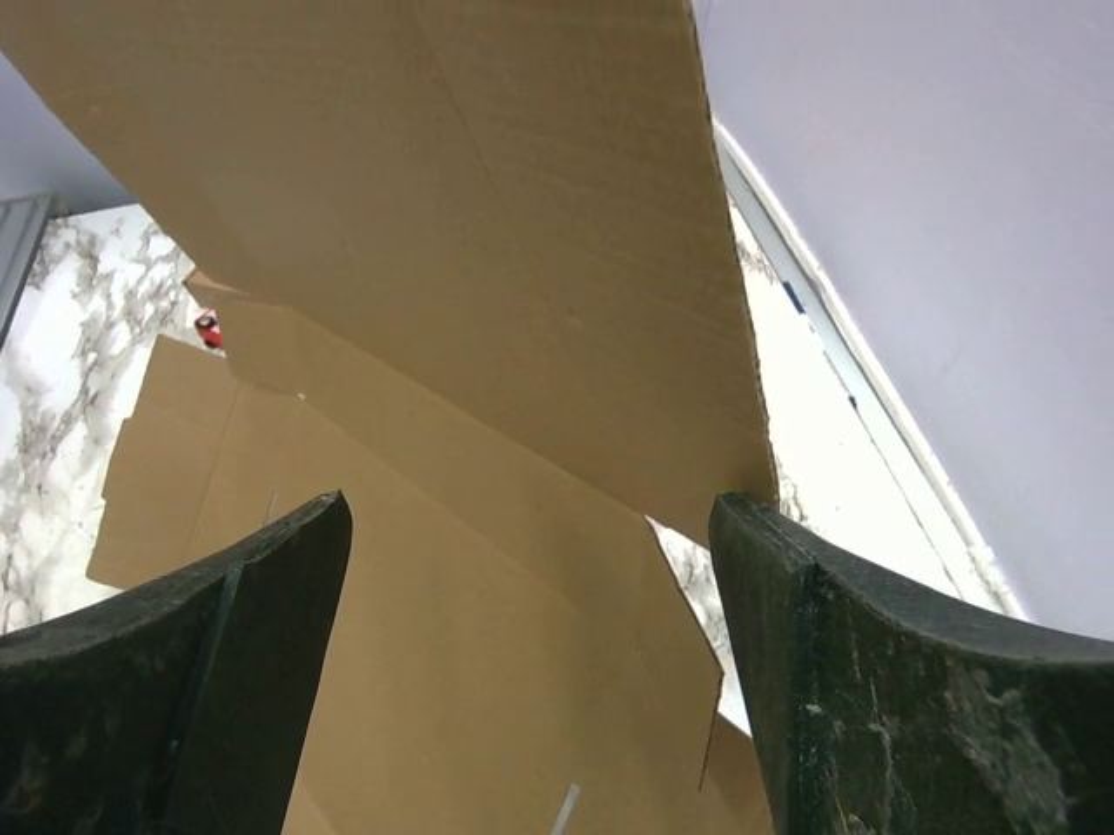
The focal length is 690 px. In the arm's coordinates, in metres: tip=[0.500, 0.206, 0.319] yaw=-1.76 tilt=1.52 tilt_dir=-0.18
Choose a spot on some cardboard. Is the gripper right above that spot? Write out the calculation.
Cardboard: pixel (449, 209)
Going straight down, the gripper lands at: (557, 687)
Offset right in the image ≈ -0.017 m
Offset up in the image ≈ 0.060 m
Image right, in the arm's axes = (cos(yaw), sin(yaw)) = (cos(-1.76), sin(-1.76)) = (-0.188, -0.982)
Image up, in the arm's axes = (-sin(yaw), cos(yaw)) = (0.982, -0.188)
Move = offset right × image right + offset up × image up = -0.017 × (-0.188, -0.982) + 0.060 × (0.982, -0.188) = (0.062, 0.005) m
New position = tip + move = (0.500, 0.206) + (0.062, 0.005) = (0.562, 0.211) m
Distance to move = √(0.062² + 0.005²) = 0.062 m
Lined up (within 0.02 m)? 0.062 ≥ 0.02, so no
